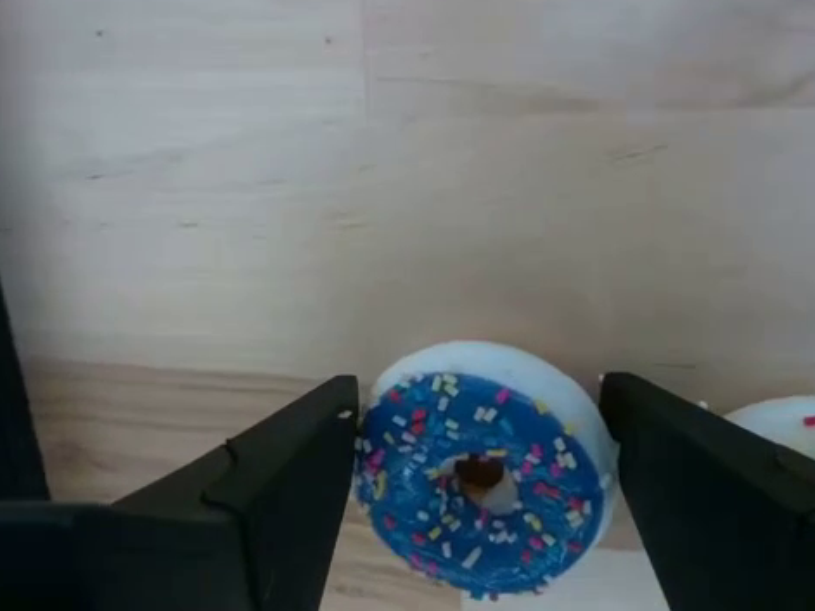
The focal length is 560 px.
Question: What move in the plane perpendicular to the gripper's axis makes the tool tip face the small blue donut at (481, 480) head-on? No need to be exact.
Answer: left: 0 centimetres, then down: 1 centimetre

